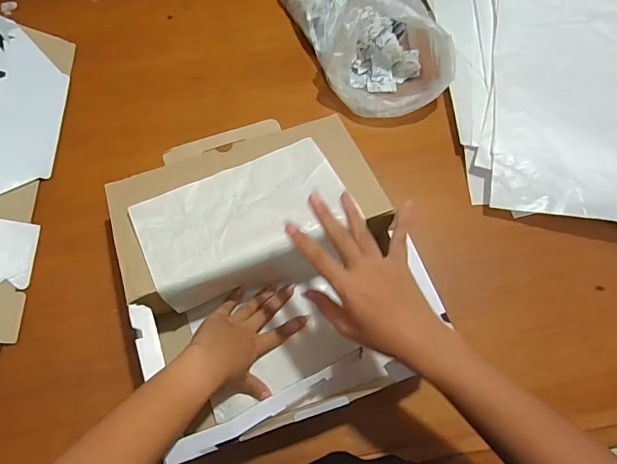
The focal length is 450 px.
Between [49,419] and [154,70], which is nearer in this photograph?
[49,419]

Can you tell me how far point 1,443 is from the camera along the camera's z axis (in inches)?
17.93

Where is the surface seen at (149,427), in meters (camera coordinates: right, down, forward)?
(-0.118, 0.144, 0.327)

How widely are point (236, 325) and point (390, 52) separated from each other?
1.399 feet

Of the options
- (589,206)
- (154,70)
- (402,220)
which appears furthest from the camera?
(154,70)

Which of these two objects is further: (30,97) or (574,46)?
(574,46)

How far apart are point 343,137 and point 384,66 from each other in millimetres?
181

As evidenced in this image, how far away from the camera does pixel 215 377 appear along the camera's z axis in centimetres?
38.1

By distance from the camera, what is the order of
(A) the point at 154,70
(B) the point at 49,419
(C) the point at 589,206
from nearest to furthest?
(B) the point at 49,419 < (C) the point at 589,206 < (A) the point at 154,70

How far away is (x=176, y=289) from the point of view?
0.42 metres

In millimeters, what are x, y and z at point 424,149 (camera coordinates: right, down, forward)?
(152, -110, 608)

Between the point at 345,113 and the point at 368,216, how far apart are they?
217mm

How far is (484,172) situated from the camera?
58.1 centimetres

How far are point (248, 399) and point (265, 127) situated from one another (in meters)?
0.30

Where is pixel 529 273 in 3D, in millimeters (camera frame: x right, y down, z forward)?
(261, 48, 563)

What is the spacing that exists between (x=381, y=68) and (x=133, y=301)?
44.6 cm

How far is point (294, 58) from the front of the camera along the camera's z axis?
2.064 ft

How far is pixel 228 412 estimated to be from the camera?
18.47 inches

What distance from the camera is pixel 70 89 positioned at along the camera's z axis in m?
0.58

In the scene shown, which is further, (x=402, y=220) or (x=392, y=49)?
(x=392, y=49)

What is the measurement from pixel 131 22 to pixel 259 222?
40.4cm

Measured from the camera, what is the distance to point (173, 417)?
0.34m

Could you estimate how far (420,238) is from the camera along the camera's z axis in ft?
1.91
